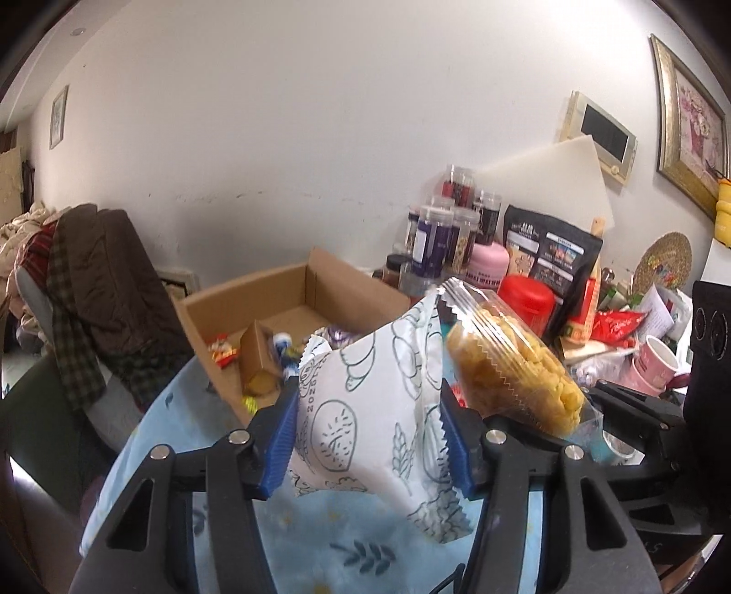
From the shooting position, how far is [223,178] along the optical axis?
0.658 meters

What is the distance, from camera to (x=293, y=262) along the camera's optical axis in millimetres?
751

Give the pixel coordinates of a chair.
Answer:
(114,415)

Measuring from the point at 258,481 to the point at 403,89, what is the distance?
686mm

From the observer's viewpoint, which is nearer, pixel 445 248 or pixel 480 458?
pixel 480 458

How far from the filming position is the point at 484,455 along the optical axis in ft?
0.227

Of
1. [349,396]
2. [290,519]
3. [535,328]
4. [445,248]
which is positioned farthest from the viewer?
[445,248]

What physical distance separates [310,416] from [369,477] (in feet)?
0.101

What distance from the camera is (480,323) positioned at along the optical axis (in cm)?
10.9

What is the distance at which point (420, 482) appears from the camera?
8.1 cm

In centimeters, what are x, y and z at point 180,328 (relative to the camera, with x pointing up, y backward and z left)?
(-6.2, -78.9, 61.5)

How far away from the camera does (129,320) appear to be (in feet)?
1.966

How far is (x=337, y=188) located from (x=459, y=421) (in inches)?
25.27

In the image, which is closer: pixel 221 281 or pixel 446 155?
pixel 446 155

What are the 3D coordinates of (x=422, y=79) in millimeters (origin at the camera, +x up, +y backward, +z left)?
(508, -455, -127)

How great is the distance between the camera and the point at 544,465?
61 millimetres

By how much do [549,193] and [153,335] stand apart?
3.755ft

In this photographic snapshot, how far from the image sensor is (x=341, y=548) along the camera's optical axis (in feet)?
0.646

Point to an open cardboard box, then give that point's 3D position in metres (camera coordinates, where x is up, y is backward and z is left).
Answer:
[292,297], at (0.022, -0.515, 0.135)
